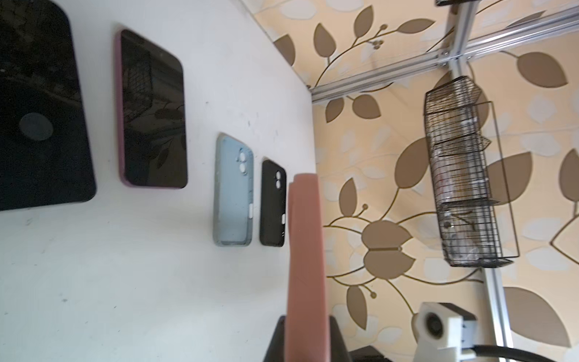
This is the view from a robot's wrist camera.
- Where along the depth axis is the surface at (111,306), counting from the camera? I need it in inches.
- 8.6 inches
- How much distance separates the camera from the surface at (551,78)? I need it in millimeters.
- 547 millimeters
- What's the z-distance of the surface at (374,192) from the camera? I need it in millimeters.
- 701 millimeters
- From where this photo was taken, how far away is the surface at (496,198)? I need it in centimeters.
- 55.3 centimeters
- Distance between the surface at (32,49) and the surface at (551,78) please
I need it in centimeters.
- 89.8 centimeters
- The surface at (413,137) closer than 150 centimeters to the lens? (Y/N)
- Y
